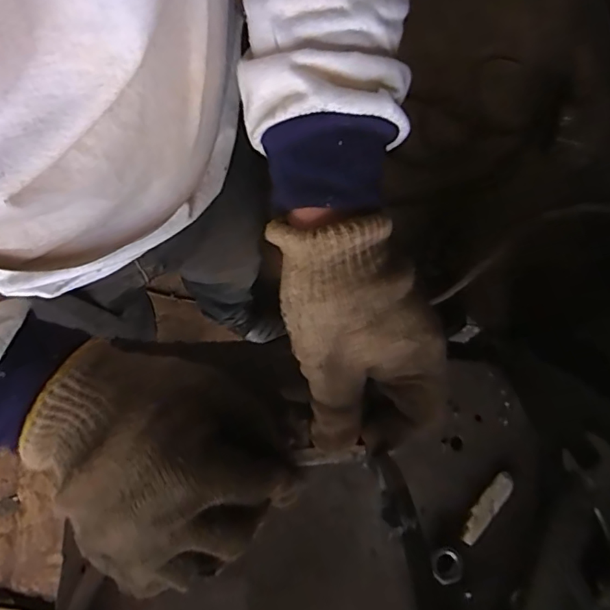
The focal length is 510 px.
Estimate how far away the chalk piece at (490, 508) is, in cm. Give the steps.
Endpoints: (510, 475), (462, 540)
Actual size ≈ 4.8 cm
Apparent size = √((510 - 462)² + (540 - 475)²) = 81 px
Distance = focal length × actual size / apparent size = 510 × 4.8 / 81 = 30.2 cm
